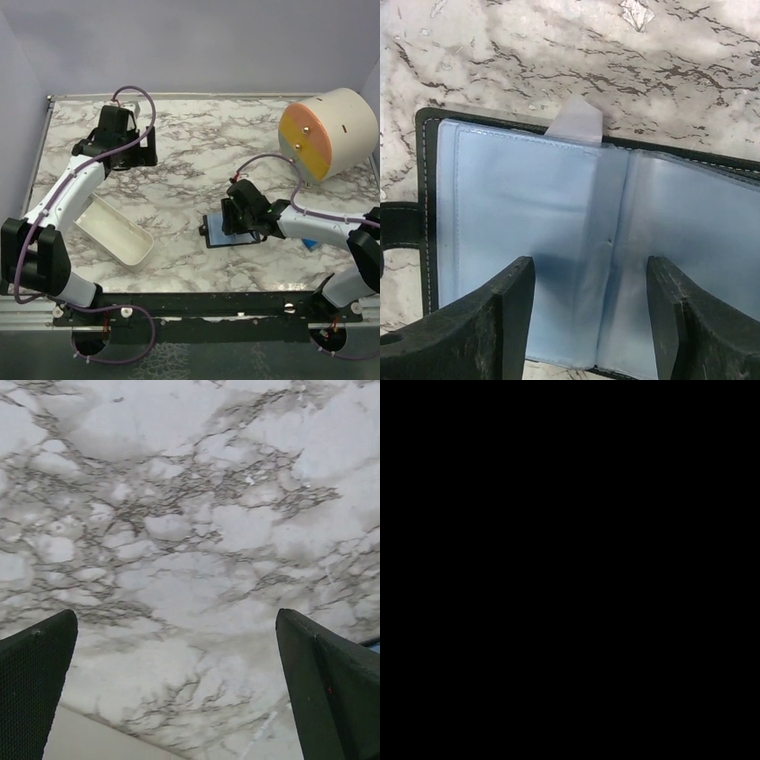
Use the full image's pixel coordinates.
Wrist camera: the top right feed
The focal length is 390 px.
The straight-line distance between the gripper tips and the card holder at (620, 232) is 0.7 inches.
